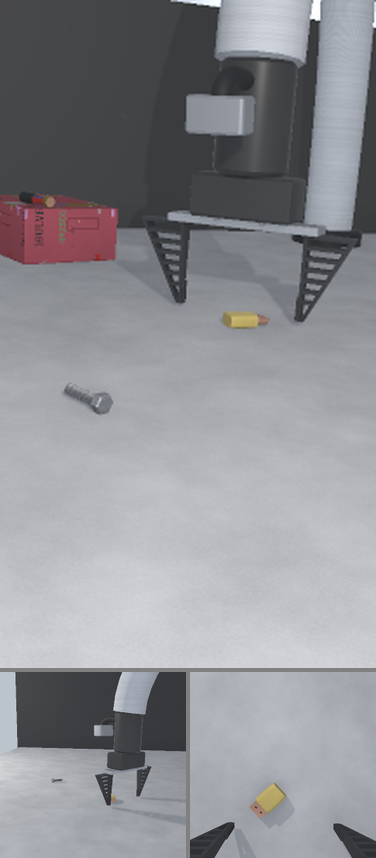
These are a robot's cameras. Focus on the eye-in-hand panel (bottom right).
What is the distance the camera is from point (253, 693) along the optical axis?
12.5cm

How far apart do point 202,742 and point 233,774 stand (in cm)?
3.9

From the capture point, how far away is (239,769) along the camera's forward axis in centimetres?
13.0

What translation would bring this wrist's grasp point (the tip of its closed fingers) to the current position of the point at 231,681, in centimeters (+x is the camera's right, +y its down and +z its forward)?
(-4.5, -12.5, -0.5)

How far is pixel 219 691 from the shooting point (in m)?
0.125

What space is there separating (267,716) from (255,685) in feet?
0.092

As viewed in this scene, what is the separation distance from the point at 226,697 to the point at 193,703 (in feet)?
0.096

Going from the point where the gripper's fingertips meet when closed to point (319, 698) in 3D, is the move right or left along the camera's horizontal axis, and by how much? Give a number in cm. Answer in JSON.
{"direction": "right", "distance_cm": 3.1}

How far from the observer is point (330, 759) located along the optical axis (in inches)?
5.03

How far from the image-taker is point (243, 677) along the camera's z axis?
12.4cm

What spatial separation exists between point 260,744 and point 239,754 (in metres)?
0.021

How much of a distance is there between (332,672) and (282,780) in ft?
0.332

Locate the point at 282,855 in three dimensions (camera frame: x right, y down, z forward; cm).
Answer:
(0.0, 8.4, 13.6)

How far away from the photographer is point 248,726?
0.416 ft

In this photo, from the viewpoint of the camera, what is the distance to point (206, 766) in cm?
13.0

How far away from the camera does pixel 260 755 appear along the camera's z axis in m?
0.129

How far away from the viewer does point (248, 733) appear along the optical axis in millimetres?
127

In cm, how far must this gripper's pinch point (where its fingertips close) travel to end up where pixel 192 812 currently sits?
8.5

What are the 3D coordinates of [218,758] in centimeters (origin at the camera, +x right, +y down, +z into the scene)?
(-5.8, -0.6, 13.0)

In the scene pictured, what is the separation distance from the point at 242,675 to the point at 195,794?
11.3 centimetres

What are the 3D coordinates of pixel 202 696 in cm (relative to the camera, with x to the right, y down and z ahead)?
(-6.9, -6.0, 12.6)
